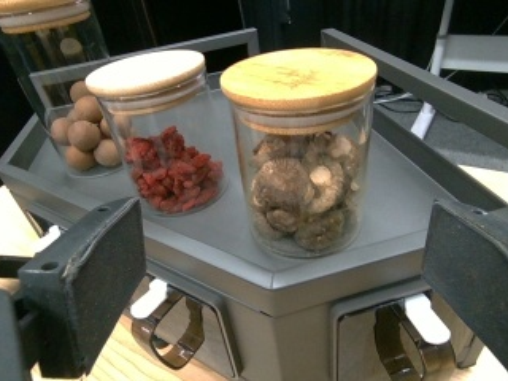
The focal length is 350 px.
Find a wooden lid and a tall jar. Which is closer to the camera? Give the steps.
Wooden lid: at (313, 78), depth: about 13.9 cm
Tall jar: at (46, 32), depth: about 21.3 cm
Comparison: 13.9 < 21.3
Closer to the camera: wooden lid
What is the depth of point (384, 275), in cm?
15.6
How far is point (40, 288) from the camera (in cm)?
6.1
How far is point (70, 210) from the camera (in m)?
0.22
